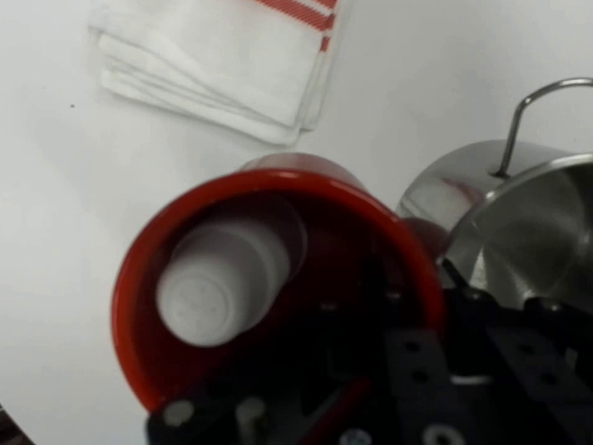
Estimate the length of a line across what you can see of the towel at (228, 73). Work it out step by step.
Real size ≈ 15.6 cm
Opposite edges: (100, 73), (328, 73)
Size in the image = 328 − 100 = 228 px
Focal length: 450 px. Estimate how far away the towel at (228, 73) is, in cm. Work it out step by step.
Distance = focal length × real size / size in the image = 450 × 15.6 / 228 = 30.8 cm
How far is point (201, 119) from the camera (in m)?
0.338
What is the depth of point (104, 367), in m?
0.434
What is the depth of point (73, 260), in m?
0.385
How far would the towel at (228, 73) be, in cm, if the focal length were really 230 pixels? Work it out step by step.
Distance = focal length × real size / size in the image = 230 × 15.6 / 228 = 15.7 cm
